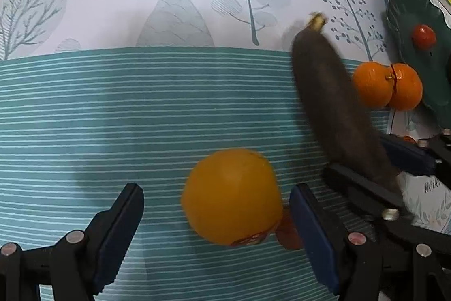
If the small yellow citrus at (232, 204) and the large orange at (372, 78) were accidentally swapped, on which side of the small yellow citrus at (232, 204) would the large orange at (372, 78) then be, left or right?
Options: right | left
left
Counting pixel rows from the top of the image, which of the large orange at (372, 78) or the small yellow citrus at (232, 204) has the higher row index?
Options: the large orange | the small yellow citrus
the small yellow citrus
